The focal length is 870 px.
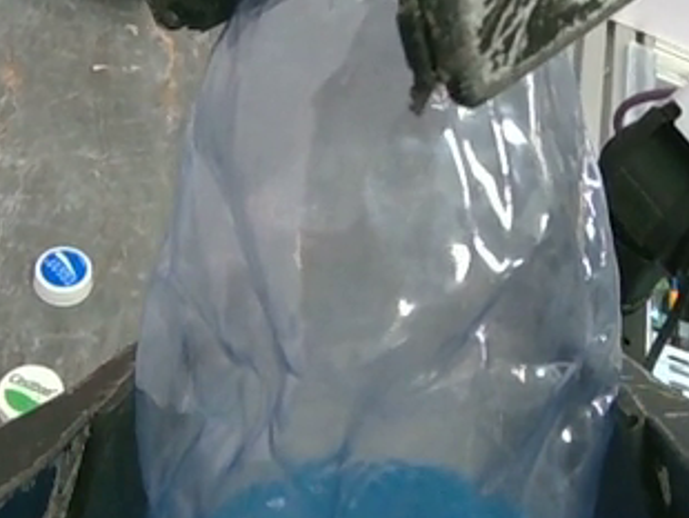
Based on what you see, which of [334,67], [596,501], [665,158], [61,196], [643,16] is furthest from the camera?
[643,16]

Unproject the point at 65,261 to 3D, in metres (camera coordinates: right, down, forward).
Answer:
(-0.153, 0.001, 0.484)

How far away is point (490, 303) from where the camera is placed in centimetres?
9.0

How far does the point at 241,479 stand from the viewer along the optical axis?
0.096 metres

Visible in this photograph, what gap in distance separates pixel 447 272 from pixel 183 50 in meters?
0.569

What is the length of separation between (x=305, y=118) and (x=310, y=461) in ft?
0.117

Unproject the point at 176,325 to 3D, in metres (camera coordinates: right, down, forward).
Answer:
(-0.019, 0.007, 0.100)

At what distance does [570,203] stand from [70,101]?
0.522 meters

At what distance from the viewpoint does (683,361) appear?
584 mm

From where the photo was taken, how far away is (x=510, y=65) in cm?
7.4

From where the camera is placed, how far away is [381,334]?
8.8 centimetres

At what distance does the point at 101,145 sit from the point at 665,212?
0.346 meters

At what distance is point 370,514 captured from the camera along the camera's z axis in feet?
0.319

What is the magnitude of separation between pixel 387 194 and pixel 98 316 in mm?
427

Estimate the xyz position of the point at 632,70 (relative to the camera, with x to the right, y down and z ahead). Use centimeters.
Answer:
(25.6, -16.8, 75.6)

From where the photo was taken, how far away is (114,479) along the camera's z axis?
94mm

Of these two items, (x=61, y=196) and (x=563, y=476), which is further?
(x=61, y=196)

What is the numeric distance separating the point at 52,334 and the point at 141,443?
1.291 ft

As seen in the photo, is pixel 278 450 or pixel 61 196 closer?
pixel 278 450

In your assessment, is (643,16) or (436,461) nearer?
(436,461)

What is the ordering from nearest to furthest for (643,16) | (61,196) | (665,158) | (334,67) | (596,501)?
(334,67) < (596,501) < (665,158) < (61,196) < (643,16)

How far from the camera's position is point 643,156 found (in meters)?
0.489

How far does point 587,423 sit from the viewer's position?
0.339ft
